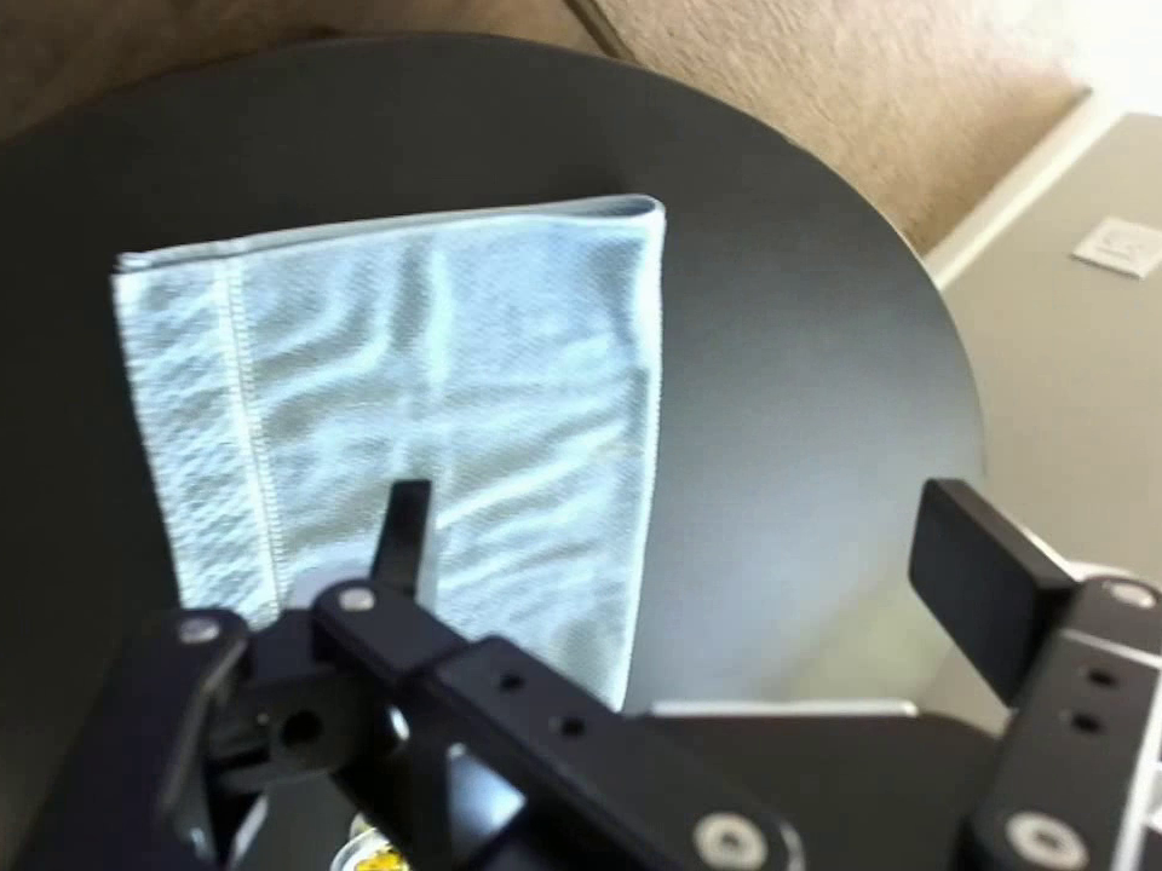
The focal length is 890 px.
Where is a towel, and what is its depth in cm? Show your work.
Location: (420, 346)
Edges: (142, 435), (654, 451)
Span in the image = sqrt((654 - 142)^2 + (451 - 435)^2) = 512 px
Physical span ≈ 34.5 cm
Depth = focal length * physical span / span in the image = 890 * 34.5 / 512 = 60.0 cm
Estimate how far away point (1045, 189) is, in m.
1.722
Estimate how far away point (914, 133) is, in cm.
152.1
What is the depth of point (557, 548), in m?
0.652
